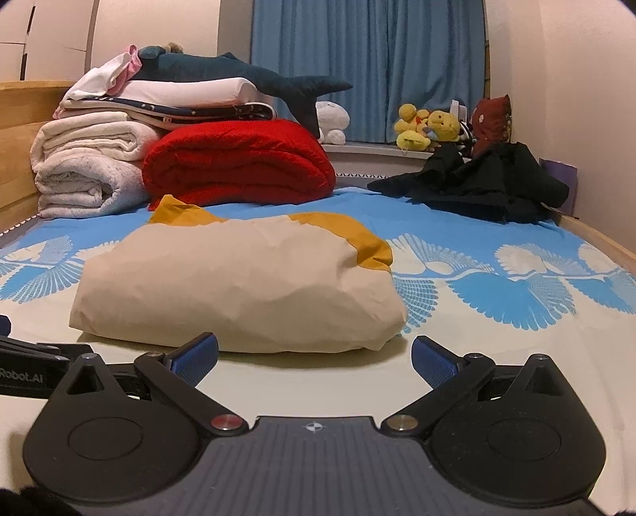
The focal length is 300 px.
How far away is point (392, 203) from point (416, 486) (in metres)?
0.927

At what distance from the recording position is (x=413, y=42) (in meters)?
1.613

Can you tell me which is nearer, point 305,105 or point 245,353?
point 245,353

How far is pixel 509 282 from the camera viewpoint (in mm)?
439

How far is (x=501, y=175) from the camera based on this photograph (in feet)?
2.701

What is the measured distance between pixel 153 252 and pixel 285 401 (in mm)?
224

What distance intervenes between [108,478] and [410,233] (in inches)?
26.48

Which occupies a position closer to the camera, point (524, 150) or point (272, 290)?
point (272, 290)

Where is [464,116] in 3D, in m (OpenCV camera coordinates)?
(0.953, -0.972, 1.587)

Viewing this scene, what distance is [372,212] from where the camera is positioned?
31.40 inches

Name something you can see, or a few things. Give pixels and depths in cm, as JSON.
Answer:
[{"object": "blue curtain", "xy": [370, 68], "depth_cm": 172.5}, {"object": "plush shark", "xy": [239, 74], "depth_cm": 87.7}, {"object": "folded red blanket", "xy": [239, 163], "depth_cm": 79.3}, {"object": "crumpled black garment", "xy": [485, 183], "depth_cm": 85.1}]

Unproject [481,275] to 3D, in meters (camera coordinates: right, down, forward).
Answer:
(0.282, 0.016, 0.460)

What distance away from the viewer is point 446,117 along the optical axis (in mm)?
1305

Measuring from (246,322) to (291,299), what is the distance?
0.049 metres

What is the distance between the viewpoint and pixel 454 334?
0.327 meters

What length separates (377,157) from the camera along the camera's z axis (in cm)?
132.3

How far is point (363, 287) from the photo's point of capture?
0.956 ft
